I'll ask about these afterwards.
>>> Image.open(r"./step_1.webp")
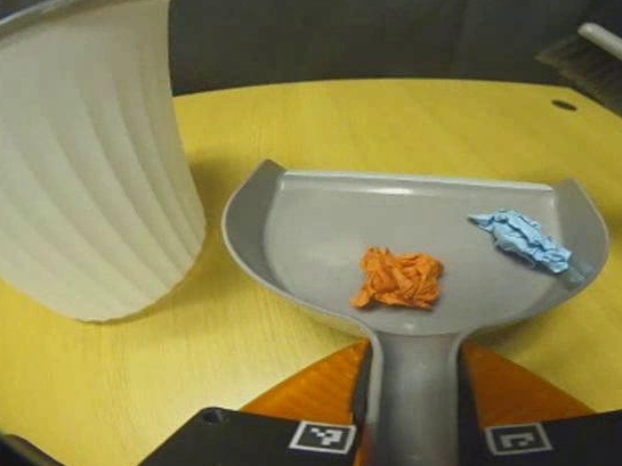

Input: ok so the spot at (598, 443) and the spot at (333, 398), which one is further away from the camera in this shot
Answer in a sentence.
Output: The spot at (333, 398), it's more distant.
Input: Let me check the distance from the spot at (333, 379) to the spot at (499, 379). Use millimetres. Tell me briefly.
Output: Straight line: 55 millimetres.
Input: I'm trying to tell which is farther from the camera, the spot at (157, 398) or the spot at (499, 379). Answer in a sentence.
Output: The spot at (157, 398) is the more distant one.
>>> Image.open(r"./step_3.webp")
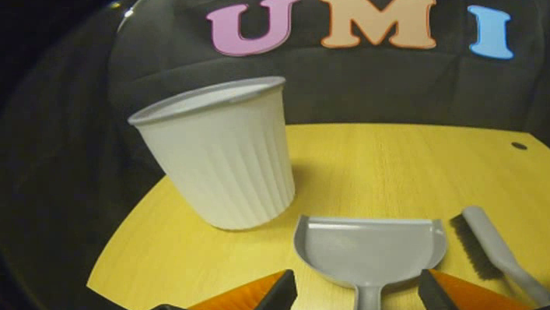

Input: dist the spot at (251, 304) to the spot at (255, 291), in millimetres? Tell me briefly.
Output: Somewhere around 14 millimetres.
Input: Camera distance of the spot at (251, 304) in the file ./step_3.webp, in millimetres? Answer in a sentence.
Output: That's 96 millimetres.
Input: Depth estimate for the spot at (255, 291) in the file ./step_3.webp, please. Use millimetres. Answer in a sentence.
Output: The depth is 110 millimetres.
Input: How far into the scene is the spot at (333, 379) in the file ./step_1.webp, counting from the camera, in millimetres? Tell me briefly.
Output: Somewhere near 112 millimetres.
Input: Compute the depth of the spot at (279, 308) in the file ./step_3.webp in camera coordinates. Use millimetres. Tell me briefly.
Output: Close to 109 millimetres.
